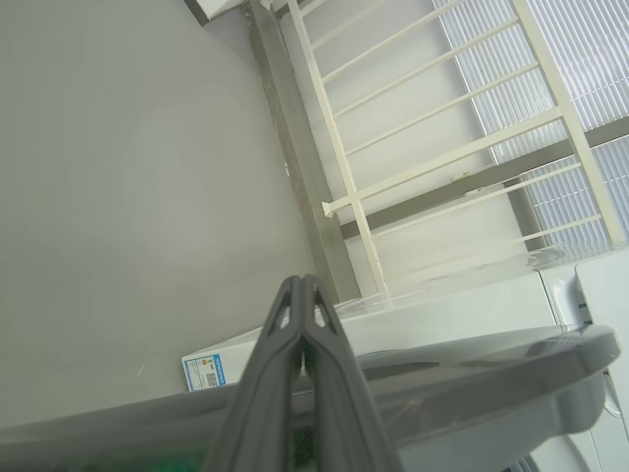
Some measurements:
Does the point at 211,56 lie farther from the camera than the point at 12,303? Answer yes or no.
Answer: Yes.
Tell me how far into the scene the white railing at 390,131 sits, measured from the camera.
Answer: 131.2 cm.
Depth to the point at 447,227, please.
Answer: 120.5 cm.
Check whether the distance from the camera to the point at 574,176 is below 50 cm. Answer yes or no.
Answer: No.
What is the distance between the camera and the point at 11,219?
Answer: 53.4 cm.
